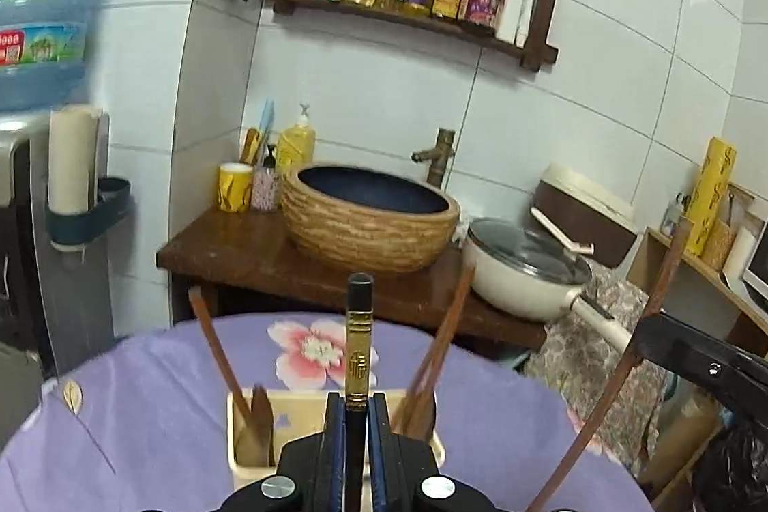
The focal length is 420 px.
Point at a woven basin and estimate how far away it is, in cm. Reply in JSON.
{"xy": [351, 218], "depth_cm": 72.8}
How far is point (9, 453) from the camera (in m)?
0.302
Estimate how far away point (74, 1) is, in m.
0.456
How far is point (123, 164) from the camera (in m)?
0.733
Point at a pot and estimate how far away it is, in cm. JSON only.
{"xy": [533, 273], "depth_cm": 71.3}
